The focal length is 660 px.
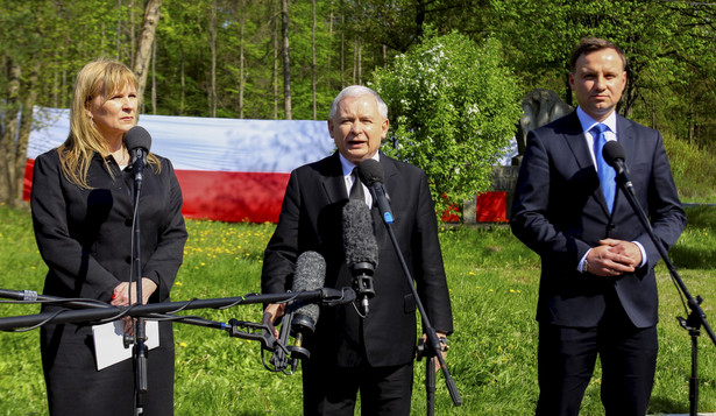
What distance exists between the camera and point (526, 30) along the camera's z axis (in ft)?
73.3

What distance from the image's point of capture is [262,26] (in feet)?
113

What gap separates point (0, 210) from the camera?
13469 millimetres

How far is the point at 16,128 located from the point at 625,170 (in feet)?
47.6

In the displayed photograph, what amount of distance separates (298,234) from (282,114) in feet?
138

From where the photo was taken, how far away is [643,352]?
9.61 feet

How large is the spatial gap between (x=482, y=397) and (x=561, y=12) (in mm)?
17892

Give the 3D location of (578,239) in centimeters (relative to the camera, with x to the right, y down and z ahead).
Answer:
(101, 14, 302)

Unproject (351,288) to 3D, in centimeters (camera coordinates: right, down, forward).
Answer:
(-2, 27, 218)

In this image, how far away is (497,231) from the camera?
1417 centimetres

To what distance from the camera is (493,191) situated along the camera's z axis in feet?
52.7

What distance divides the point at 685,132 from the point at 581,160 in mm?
45110

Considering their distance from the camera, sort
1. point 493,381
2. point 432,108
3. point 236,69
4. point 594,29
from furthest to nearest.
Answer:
point 236,69 > point 594,29 > point 432,108 > point 493,381

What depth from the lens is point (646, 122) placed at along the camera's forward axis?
30734mm

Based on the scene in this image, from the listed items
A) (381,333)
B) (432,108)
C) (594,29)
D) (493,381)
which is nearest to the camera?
(381,333)

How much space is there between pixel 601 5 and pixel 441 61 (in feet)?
31.4

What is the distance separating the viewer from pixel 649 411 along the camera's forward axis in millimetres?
5047

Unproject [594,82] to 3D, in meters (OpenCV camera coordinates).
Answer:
(1.07, -0.57, 2.98)

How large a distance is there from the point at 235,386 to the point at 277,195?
11.6 metres

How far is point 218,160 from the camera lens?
16594mm

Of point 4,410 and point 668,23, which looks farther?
point 668,23

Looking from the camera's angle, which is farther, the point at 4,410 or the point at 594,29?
the point at 594,29

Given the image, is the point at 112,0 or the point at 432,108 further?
the point at 112,0
